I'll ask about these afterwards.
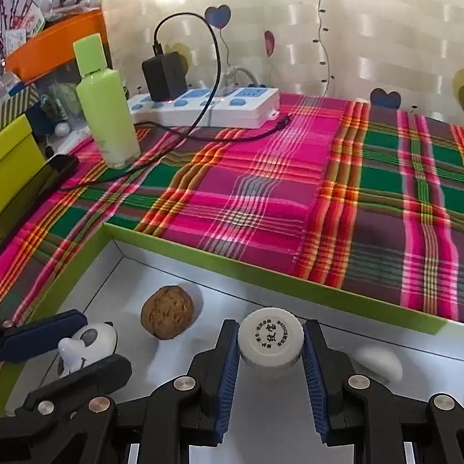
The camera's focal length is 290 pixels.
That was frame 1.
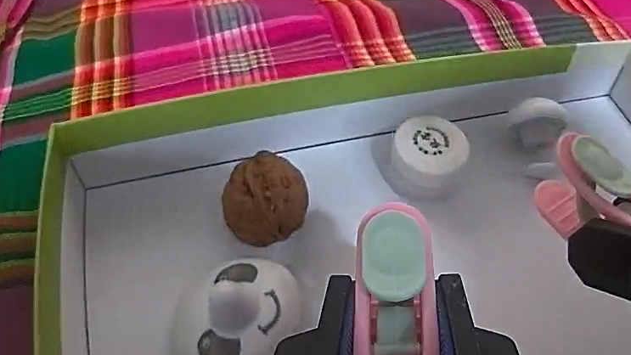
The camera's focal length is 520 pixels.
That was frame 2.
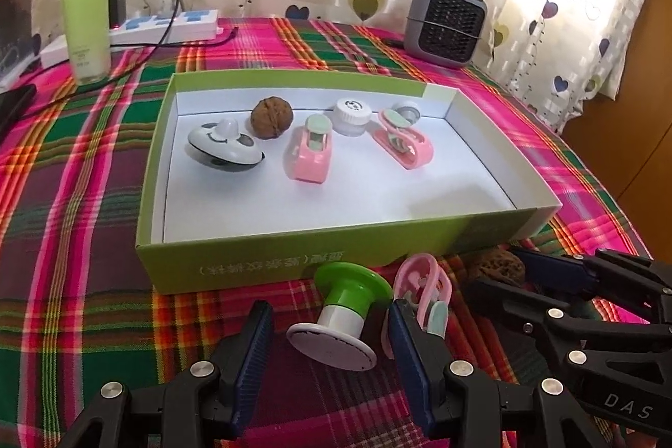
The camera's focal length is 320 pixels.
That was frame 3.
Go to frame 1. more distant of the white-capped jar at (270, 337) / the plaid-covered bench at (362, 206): The plaid-covered bench
